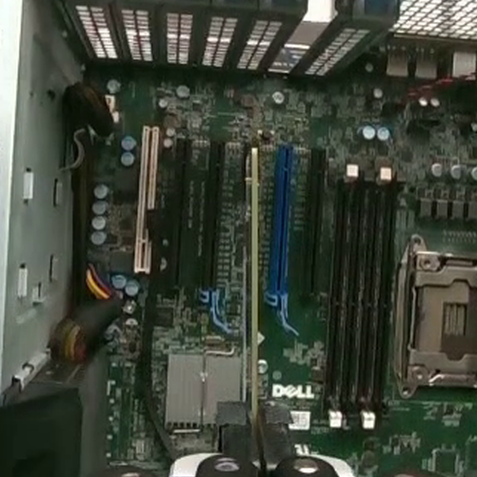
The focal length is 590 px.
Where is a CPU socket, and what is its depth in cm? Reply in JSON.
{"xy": [455, 297], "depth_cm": 36.5}
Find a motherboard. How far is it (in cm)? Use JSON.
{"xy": [402, 310], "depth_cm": 36.3}
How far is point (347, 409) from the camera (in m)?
0.354
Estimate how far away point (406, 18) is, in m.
0.305
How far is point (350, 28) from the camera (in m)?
0.264
